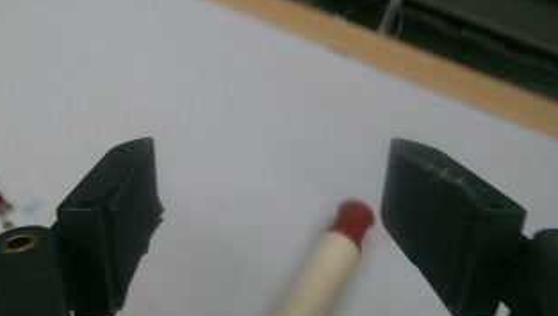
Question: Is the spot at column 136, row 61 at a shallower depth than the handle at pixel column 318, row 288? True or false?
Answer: False.

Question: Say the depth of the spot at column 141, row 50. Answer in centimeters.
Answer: 32.3 cm.

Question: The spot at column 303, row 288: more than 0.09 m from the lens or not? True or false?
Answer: True.

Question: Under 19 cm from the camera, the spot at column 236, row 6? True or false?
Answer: False.

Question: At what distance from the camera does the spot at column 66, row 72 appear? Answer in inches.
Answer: 11.3 in.

